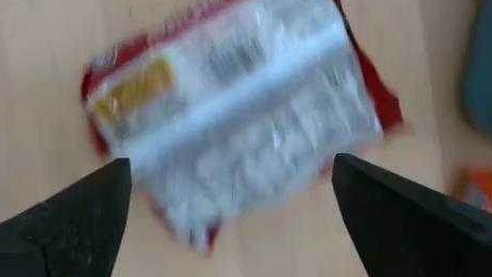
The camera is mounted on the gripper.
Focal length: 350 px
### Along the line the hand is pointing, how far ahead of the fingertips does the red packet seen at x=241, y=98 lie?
4.4 cm in the pointing direction.

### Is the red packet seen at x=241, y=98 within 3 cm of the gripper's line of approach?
Yep

